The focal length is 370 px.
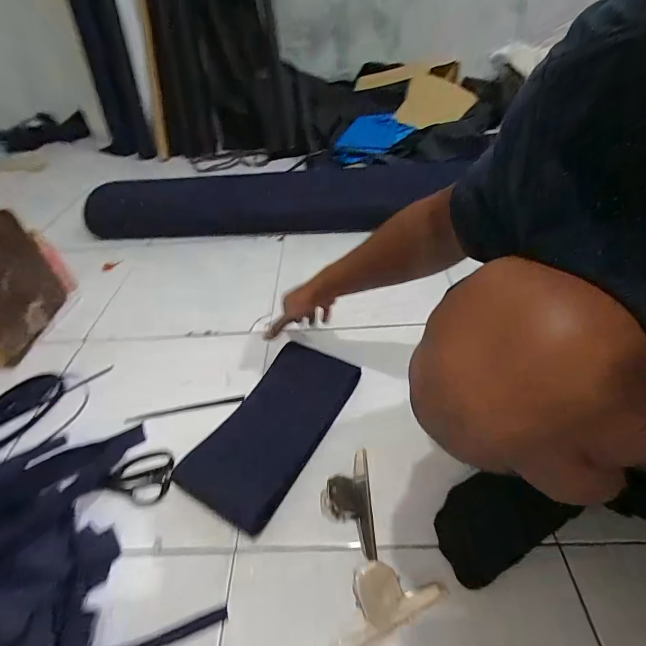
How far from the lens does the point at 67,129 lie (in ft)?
6.684

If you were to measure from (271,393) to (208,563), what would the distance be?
24.1cm

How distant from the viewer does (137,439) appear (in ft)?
1.972

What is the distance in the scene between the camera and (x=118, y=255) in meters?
1.116

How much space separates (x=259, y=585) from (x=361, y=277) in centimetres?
41.3

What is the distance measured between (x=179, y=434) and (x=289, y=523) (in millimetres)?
230

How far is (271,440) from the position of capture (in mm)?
573

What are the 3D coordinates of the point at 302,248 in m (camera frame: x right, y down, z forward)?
(-0.058, -0.213, 1.074)

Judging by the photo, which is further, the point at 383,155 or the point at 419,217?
the point at 383,155

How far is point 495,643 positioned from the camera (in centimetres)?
39.0

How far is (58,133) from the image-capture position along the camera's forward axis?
6.504 feet

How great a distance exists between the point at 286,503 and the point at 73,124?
2418 millimetres

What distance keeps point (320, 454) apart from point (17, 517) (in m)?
0.406

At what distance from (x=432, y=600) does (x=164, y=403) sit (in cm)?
55.0

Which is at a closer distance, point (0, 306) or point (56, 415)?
point (56, 415)

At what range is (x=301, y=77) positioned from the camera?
1.622 metres

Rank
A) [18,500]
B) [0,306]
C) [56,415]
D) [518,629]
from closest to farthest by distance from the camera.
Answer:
[518,629], [18,500], [56,415], [0,306]

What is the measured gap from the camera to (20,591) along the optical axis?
421mm

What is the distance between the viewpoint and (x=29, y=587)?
0.427m

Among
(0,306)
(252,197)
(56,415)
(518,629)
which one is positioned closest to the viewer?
(518,629)

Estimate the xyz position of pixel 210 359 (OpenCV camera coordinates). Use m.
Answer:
(-0.230, 0.075, 0.763)

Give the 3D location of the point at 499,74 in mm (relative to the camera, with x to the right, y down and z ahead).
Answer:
(756, -1061, 1599)

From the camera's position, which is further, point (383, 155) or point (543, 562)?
point (383, 155)
